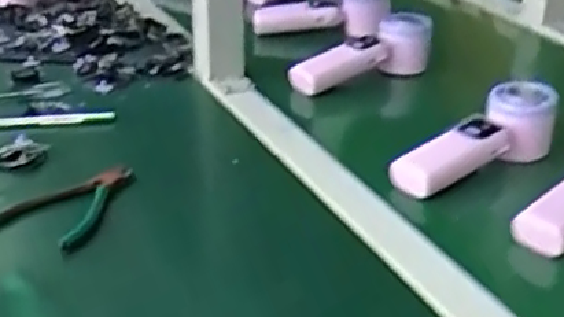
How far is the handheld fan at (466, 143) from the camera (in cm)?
71.4
